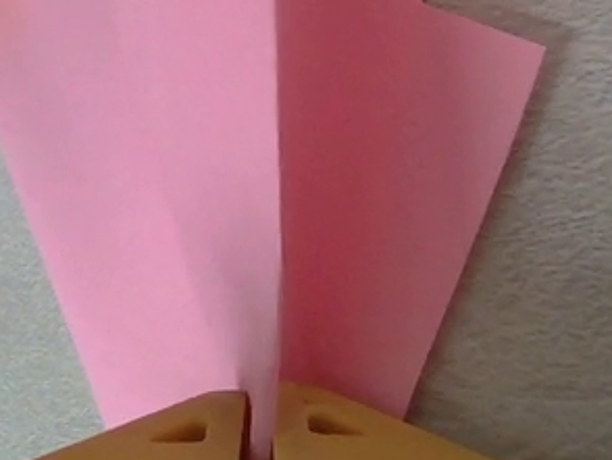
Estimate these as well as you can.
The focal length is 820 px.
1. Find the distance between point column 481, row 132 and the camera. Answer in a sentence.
The camera is separated from point column 481, row 132 by 7.9 cm.
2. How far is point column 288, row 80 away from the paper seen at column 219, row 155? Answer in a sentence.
The estimated distance from the paper seen at column 219, row 155 to point column 288, row 80 is 1.4 cm.
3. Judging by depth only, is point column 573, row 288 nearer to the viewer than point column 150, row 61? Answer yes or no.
Yes
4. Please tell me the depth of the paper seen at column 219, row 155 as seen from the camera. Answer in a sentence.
Along the camera's viewing axis, the paper seen at column 219, row 155 is 9.8 cm out.
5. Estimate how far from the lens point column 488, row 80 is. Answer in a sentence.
The z-distance from the camera to point column 488, row 80 is 7.8 cm.
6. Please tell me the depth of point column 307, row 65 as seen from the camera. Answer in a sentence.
In camera coordinates, point column 307, row 65 has a depth of 8.7 cm.
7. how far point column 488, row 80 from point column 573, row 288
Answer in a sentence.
The distance separating point column 488, row 80 and point column 573, row 288 is roughly 2.1 cm.
